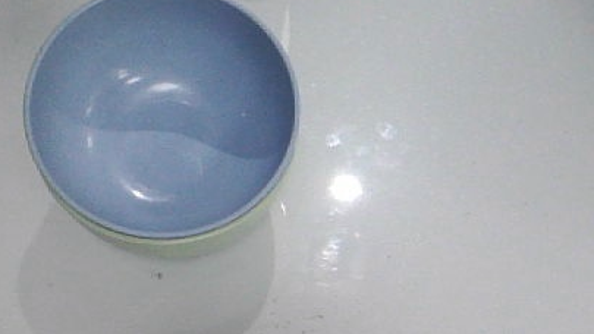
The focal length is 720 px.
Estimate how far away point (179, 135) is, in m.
0.41
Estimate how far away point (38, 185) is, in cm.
42.8
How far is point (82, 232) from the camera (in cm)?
41.4
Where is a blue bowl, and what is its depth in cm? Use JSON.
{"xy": [160, 94], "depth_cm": 41.9}
